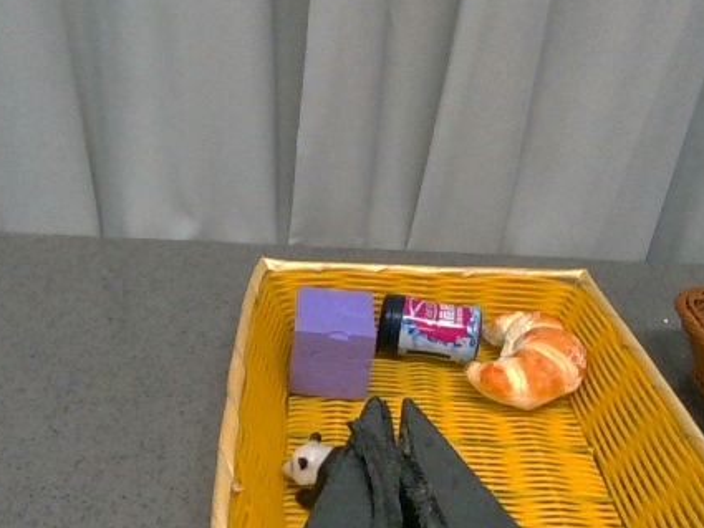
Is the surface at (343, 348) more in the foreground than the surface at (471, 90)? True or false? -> True
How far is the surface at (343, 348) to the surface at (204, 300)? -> 18.8 centimetres
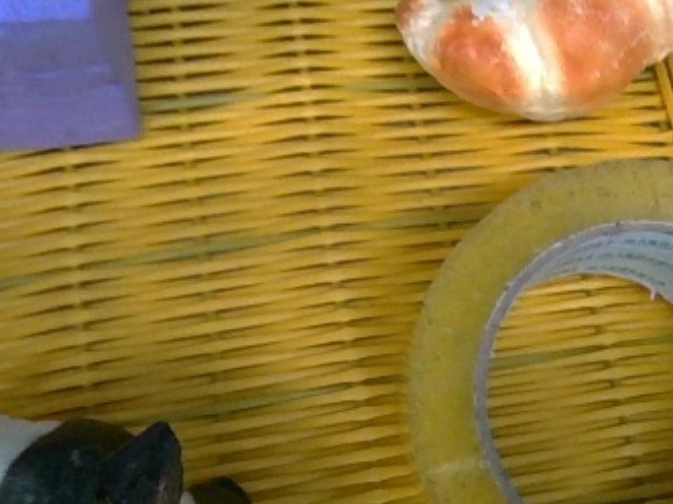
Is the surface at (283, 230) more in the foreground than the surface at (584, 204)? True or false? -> False
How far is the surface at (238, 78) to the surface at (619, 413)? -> 14.6 centimetres
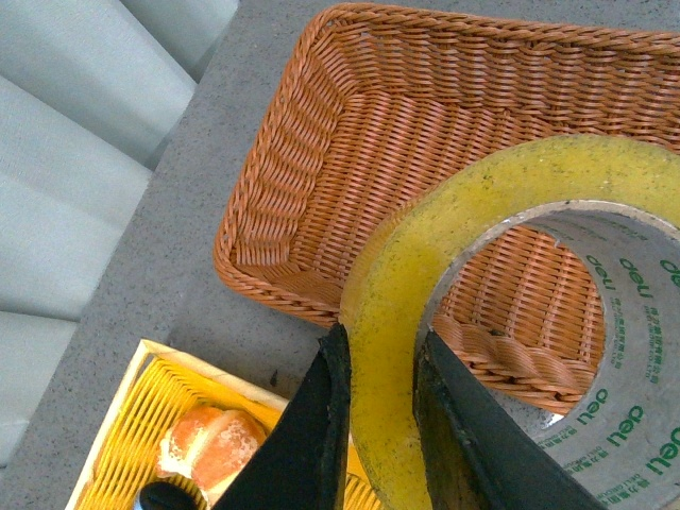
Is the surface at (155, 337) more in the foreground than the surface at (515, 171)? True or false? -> False
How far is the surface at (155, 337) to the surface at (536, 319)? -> 31.5 centimetres
